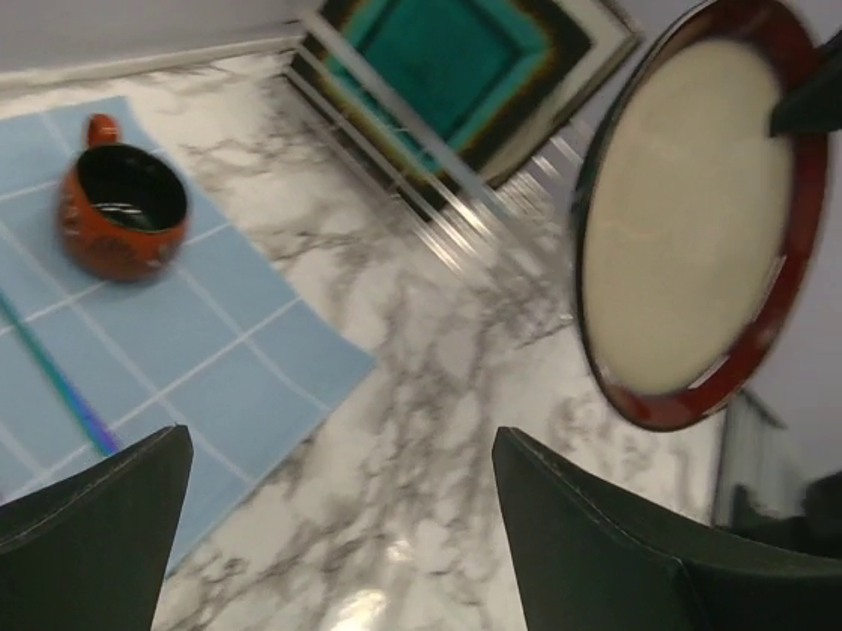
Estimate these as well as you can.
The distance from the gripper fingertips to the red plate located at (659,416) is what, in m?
0.216 m
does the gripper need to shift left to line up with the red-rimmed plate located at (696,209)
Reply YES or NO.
NO
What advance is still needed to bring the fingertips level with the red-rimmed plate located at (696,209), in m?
0.176 m
